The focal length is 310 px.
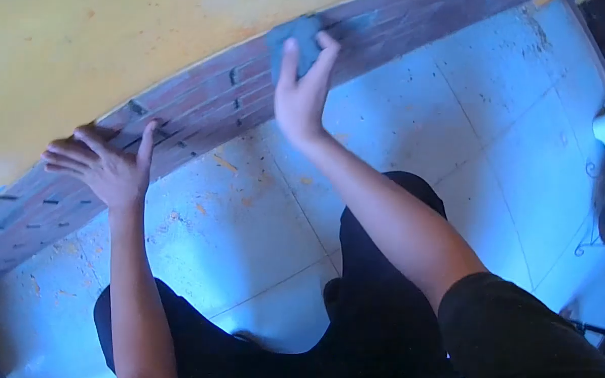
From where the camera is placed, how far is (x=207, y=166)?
761 millimetres

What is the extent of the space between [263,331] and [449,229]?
552 millimetres

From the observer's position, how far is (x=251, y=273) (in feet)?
2.531

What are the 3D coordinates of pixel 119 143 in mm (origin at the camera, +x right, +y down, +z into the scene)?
(-257, -60, 381)

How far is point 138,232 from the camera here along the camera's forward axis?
1.345 ft

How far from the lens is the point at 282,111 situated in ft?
1.280

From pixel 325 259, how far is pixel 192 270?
34.4 centimetres

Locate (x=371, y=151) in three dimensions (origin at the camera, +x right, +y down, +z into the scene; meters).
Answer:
(0.184, -0.099, 0.820)

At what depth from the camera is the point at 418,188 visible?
486 mm

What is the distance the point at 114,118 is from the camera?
325mm

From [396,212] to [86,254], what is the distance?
807mm

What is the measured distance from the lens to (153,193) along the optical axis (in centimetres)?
73.7

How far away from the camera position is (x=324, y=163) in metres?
0.410

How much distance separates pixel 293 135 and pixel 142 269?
0.938ft

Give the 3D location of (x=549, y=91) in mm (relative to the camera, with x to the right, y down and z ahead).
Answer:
(1017, -365, 928)

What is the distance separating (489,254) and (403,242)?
0.644 metres

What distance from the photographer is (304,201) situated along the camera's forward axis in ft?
2.591
